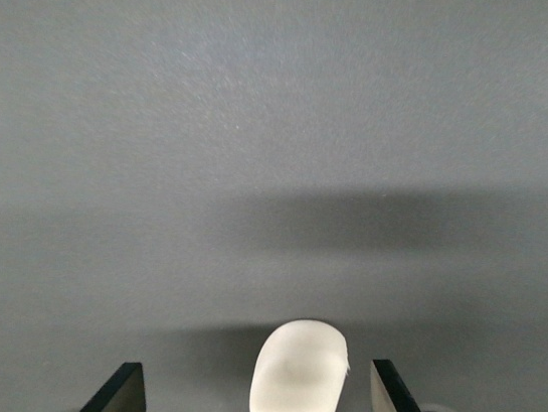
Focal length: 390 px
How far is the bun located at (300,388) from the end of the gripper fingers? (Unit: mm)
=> 28 millimetres
